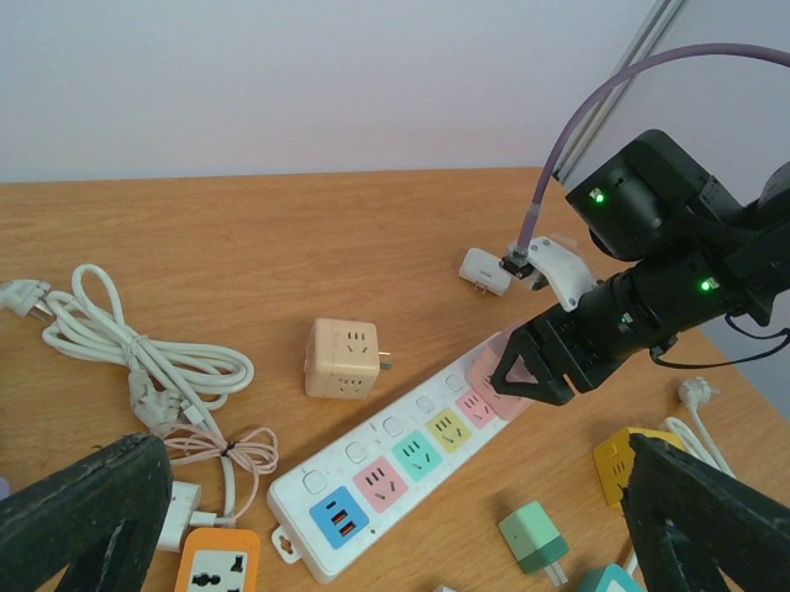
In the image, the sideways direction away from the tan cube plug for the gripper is right.
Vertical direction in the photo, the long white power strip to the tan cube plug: up.
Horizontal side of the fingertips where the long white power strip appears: left
